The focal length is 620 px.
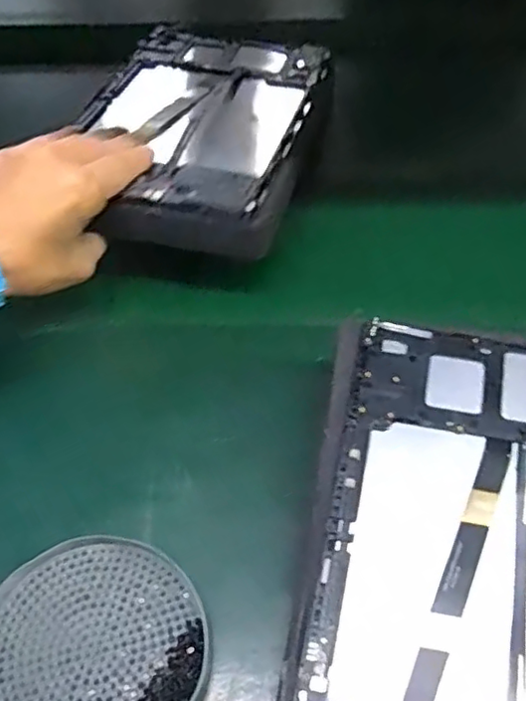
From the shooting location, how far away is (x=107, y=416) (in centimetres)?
38.6

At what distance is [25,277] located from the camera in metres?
0.371

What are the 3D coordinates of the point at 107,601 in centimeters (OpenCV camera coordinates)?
(-8.1, 13.1, 30.5)

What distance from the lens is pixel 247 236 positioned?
39.4cm

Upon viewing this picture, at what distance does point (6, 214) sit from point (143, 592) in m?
0.219

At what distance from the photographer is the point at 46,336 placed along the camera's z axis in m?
0.418

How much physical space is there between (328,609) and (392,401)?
0.112m

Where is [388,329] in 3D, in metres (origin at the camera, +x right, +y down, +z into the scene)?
(0.068, -0.008, 0.344)

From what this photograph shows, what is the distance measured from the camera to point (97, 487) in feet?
1.175

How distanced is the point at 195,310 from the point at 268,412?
0.322 ft

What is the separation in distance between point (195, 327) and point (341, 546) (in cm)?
19.6

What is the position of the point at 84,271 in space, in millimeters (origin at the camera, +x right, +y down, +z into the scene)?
(-110, -44, 401)

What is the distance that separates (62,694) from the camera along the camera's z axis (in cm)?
28.1

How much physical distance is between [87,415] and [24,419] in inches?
1.55

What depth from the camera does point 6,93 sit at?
0.601 metres

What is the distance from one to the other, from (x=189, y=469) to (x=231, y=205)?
161 mm

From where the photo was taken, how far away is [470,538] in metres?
0.277

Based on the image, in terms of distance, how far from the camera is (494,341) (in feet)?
1.119
